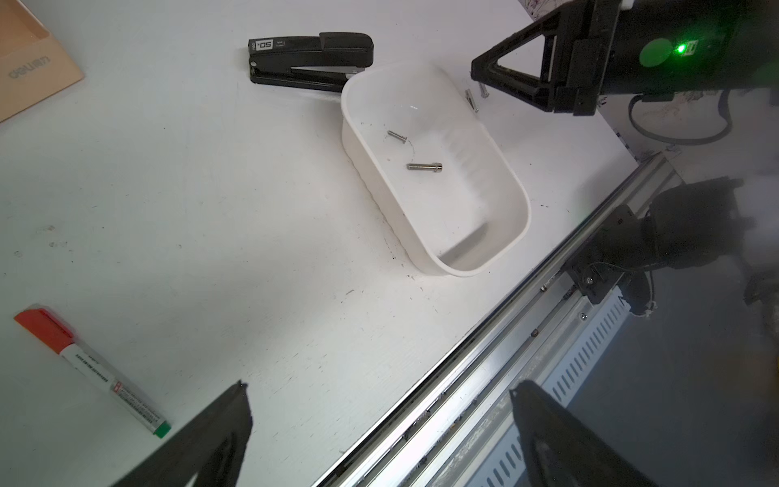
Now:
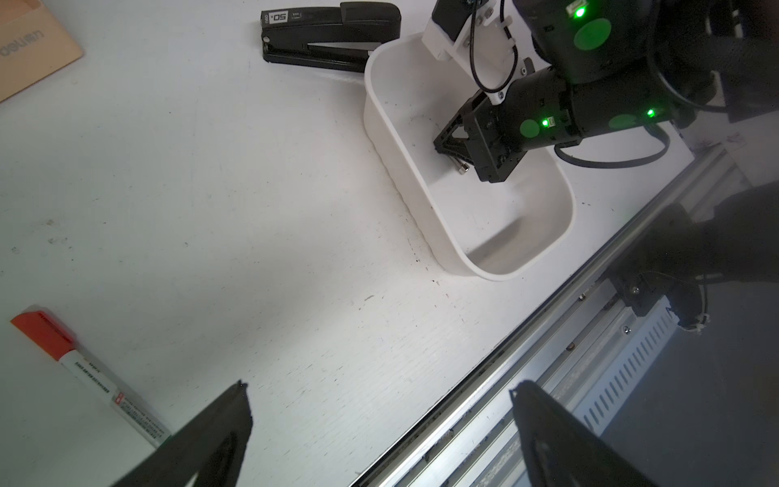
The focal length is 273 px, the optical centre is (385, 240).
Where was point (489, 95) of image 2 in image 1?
moved
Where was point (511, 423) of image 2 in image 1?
[484, 403]
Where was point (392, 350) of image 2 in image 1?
[372, 339]
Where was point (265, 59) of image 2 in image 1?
[252, 80]
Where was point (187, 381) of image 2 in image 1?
[181, 371]
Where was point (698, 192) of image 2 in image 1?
[643, 194]
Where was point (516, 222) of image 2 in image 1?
[483, 226]
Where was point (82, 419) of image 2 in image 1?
[81, 408]
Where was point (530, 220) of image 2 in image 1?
[494, 220]
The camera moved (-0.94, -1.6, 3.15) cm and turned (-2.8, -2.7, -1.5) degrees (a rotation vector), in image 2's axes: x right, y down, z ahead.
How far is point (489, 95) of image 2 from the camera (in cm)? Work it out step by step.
Match in image 1: it moved, so can't triangulate
Depth by eye ≈ 23.3 cm
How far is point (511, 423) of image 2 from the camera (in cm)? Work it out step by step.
Match in image 1: (484, 403)
Lens distortion: small, but non-square pixels can throw off triangulation
Depth by eye ≈ 28.3 cm
